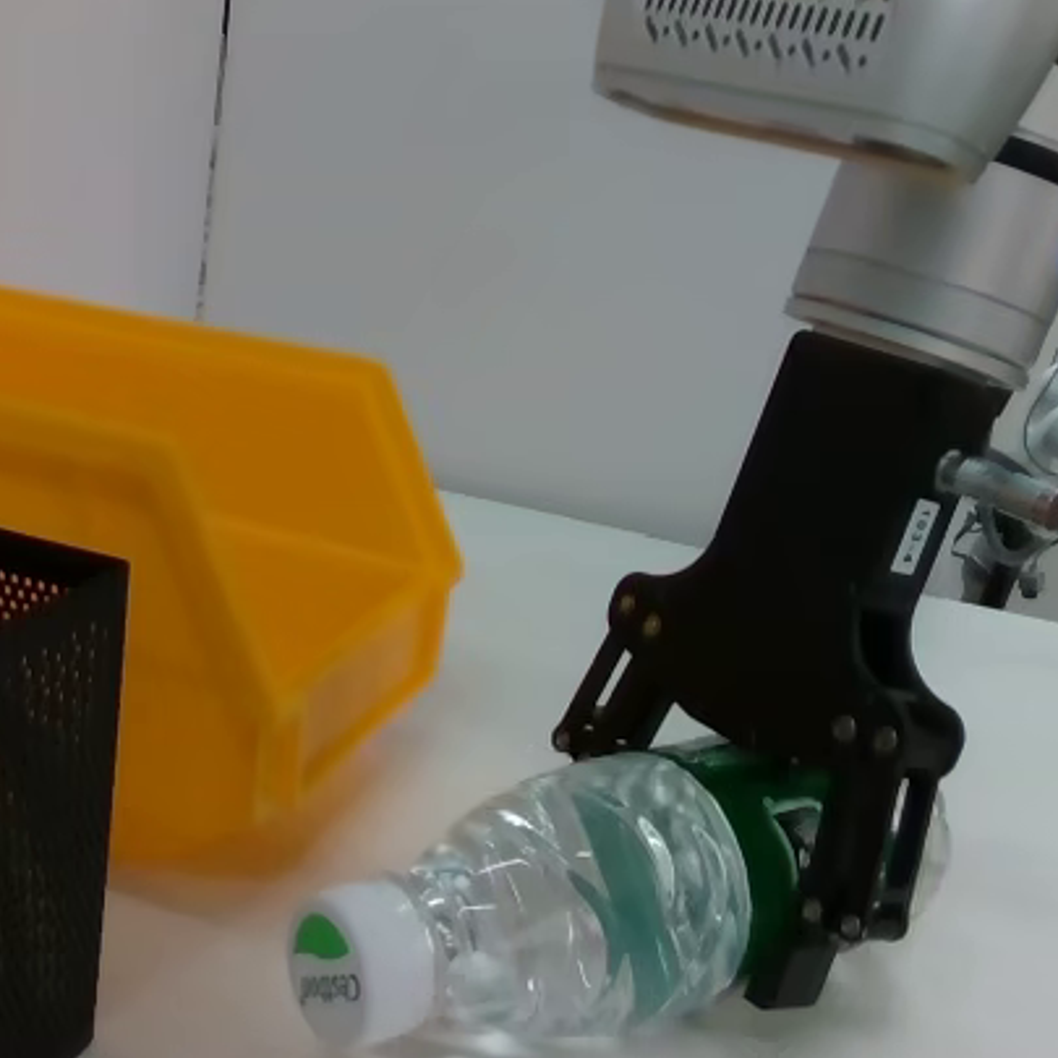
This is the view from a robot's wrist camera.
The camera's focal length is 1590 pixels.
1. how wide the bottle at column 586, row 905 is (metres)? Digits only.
0.057
